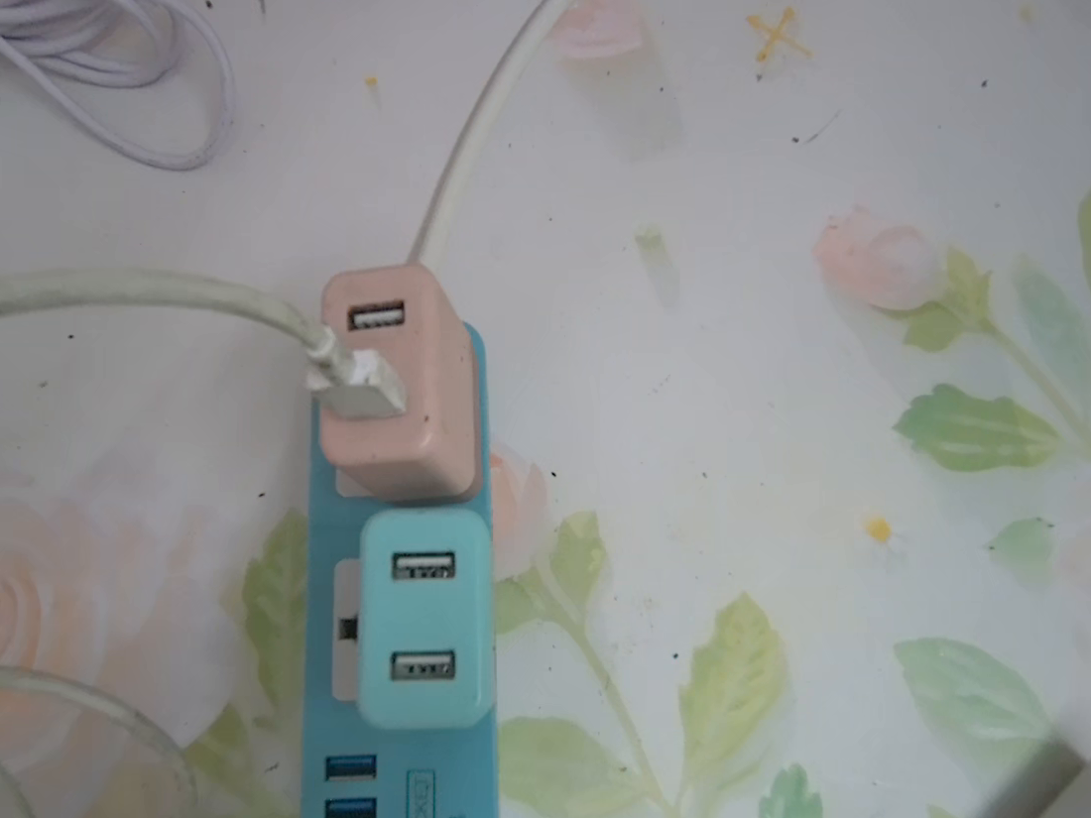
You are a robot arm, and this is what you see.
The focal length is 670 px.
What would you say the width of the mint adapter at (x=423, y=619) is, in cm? It measures about 2.6 cm.
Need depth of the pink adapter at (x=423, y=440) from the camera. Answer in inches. It's about 5.3 in away.
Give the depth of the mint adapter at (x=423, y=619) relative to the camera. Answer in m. Close to 0.130 m.
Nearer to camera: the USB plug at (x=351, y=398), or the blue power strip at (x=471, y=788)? The USB plug, it seems.
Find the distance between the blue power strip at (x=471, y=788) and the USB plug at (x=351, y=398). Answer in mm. Straight line: 96 mm.
